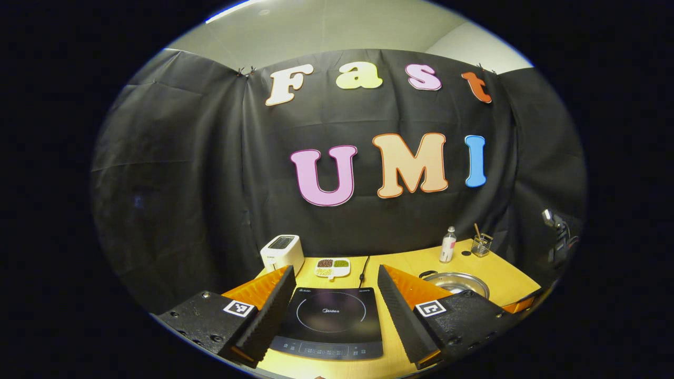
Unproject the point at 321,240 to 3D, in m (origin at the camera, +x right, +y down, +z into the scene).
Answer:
(-0.082, 0.289, 0.852)

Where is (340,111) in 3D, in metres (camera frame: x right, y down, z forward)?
(0.016, -0.452, 0.736)

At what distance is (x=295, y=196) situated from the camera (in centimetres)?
83.1

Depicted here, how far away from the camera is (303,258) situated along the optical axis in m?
0.785

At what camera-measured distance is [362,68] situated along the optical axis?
67.4cm

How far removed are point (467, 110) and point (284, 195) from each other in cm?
116.9

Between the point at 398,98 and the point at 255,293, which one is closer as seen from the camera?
the point at 255,293

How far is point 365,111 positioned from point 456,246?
0.958 meters

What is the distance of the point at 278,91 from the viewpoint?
2.447 feet

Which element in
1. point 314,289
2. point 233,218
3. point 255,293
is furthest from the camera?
point 233,218

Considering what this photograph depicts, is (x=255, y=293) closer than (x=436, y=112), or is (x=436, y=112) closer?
(x=255, y=293)

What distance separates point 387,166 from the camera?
29.20 inches

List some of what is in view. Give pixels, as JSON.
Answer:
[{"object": "cooktop", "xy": [330, 322]}, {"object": "desk", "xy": [505, 276]}]

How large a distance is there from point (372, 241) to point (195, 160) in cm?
97.6

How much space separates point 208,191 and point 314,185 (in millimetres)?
534

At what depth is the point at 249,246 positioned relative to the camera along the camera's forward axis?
843 millimetres

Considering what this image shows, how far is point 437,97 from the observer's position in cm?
65.1

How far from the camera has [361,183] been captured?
78.0cm
